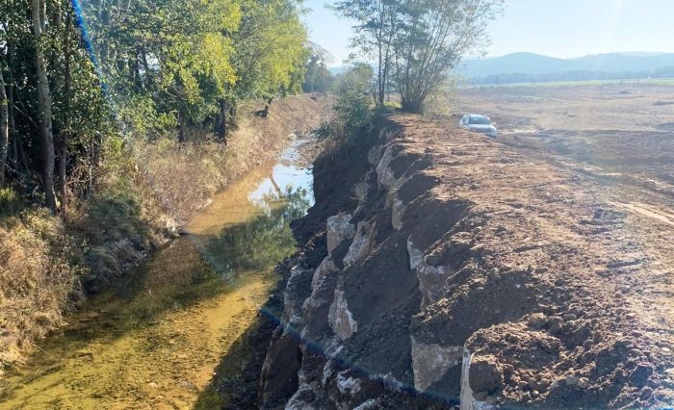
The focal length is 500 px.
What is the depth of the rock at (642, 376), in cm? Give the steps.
Endpoints: (647, 363), (635, 385)
Physical span ≈ 19.8 cm
Span in the image = √((647 - 635)² + (385 - 363)²) = 25 px
Depth = focal length × physical span / span in the image = 500 × 19.8 / 25 = 396.0 cm
